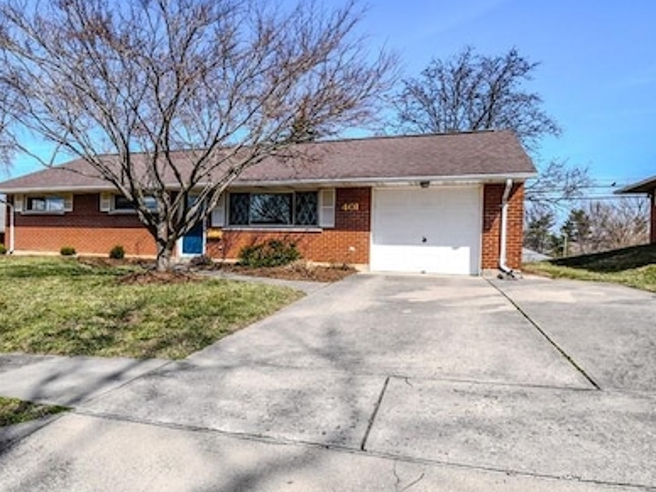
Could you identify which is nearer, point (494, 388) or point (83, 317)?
point (494, 388)

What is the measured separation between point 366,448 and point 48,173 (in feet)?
61.3

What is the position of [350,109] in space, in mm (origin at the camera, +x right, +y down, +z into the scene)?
(392, -2632, 10486)

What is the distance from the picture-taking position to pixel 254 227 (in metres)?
15.4

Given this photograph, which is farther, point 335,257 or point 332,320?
point 335,257

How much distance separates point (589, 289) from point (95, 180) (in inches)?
551

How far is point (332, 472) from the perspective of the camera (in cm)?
299

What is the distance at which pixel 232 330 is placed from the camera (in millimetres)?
6702

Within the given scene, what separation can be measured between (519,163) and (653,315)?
681 cm

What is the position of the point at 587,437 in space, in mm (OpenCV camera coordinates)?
(1590, 1189, 3601)

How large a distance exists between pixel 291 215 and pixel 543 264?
1050 cm

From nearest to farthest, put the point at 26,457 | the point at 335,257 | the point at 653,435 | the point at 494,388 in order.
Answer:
the point at 26,457 < the point at 653,435 < the point at 494,388 < the point at 335,257

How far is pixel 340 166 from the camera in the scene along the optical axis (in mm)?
15294

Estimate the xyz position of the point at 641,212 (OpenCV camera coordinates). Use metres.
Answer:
(21.26, -2.35, 40.16)

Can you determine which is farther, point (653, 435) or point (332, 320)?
point (332, 320)

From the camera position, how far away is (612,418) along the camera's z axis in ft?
12.9

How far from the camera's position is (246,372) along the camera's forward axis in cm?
491

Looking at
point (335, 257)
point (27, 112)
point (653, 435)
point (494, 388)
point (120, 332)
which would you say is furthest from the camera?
point (335, 257)

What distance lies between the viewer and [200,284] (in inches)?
390

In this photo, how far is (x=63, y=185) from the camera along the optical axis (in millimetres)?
17063

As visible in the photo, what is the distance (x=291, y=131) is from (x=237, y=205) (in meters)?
5.61

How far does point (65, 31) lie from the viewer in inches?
342

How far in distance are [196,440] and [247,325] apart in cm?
370
